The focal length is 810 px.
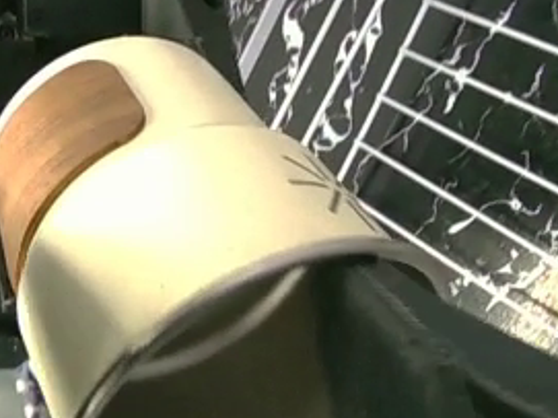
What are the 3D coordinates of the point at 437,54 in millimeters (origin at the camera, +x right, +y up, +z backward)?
(90, 90, -480)

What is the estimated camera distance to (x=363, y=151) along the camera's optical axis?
50.2 cm

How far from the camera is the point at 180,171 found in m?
0.139

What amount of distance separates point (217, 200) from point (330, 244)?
0.020 metres

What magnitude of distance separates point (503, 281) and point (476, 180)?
0.181ft

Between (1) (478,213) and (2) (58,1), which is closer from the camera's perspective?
(2) (58,1)

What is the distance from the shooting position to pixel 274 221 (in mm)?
130

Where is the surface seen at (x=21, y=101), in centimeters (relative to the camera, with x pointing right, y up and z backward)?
(-5.6, 2.3, -16.9)

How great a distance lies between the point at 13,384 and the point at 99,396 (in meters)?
0.600

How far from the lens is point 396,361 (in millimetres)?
101

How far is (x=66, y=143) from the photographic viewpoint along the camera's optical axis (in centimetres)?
15.2

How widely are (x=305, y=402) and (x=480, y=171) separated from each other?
0.315 m

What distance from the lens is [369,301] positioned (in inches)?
4.46

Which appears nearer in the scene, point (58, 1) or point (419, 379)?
point (419, 379)

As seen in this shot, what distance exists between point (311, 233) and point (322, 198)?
11mm

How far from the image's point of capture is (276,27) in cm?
55.5

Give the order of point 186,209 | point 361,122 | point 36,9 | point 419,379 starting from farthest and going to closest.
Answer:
1. point 361,122
2. point 36,9
3. point 186,209
4. point 419,379

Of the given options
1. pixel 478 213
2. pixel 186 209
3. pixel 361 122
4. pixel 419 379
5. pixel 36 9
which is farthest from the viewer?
pixel 361 122

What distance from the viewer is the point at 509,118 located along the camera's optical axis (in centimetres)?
45.1

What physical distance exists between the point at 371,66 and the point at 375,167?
0.208 feet

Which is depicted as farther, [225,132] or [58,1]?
[58,1]

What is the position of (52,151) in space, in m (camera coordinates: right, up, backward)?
(-0.044, 0.011, -0.153)

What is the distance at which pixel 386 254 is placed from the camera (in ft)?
0.433
